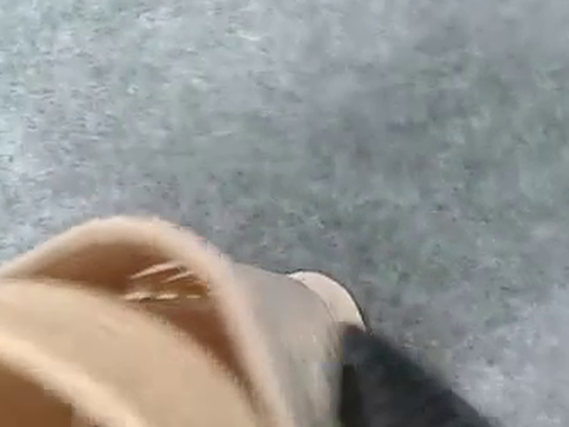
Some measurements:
How far is point <518, 225> from me, looking through this camera?

230 millimetres

For this image, determine the depth of point <396, 170>.

240 millimetres

depth from camera for point <340, 242>

241 millimetres

Would you say point <153, 208> lies more than 500 millimetres from where the camera is? Reply YES or NO.

NO

What's the distance from my viewpoint to point <309, 172>?

247 millimetres

So how far is point <483, 210> from point <309, 172>?

56 millimetres

Straight-line distance, point <153, 208> to point <306, 262>?

56 millimetres

